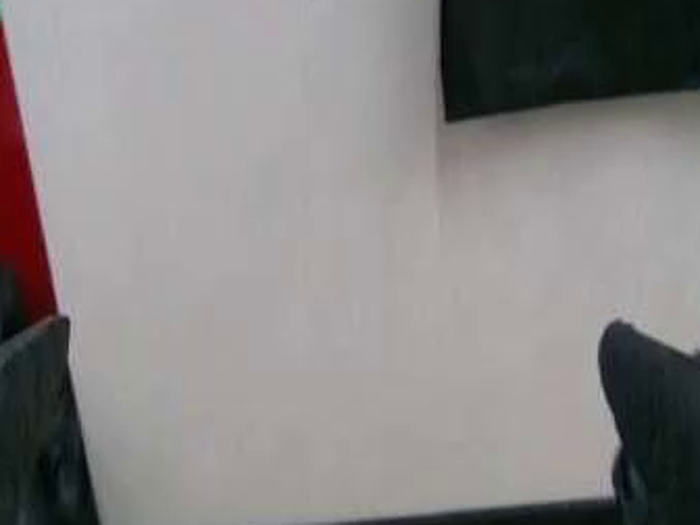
**Question:** Depth estimate for point (103, 405), please.
**Answer:** 705 millimetres.

**Question:** what depth is point (480, 163) at
**Answer:** 672 millimetres.

**Question:** Checking: how far is point (184, 265) from point (115, 290)?
**Answer:** 74 millimetres.

**Question:** What's the camera's distance to point (663, 198)?
**Answer:** 701 millimetres.

**Question:** Let me know the depth of point (471, 271).
**Answer:** 706 millimetres.

**Question:** From this vantage point, how far off is point (184, 265)?
**Answer:** 666 millimetres.

